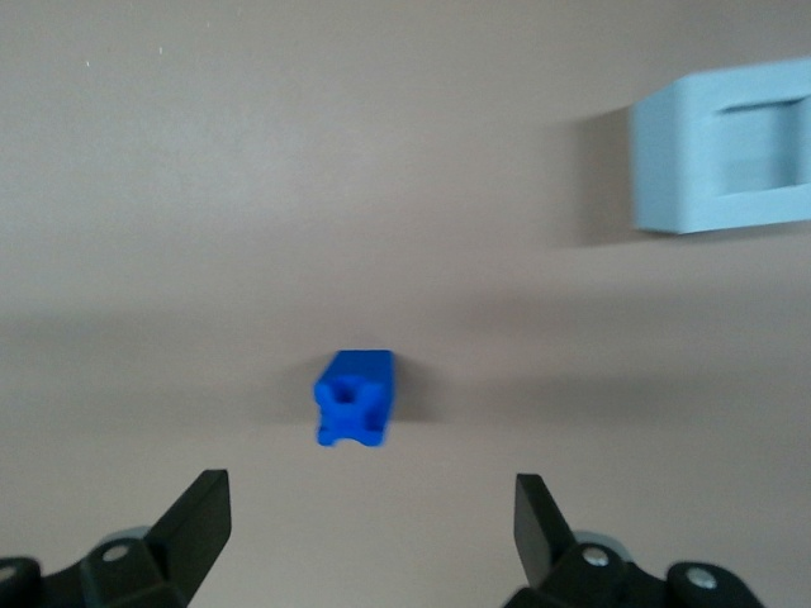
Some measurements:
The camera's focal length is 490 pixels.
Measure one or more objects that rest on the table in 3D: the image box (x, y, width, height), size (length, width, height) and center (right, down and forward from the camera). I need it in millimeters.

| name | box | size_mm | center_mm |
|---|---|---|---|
| blue plastic block | [314, 351, 80, 95] | [49, 46, 88] | [-33, 63, 359] |

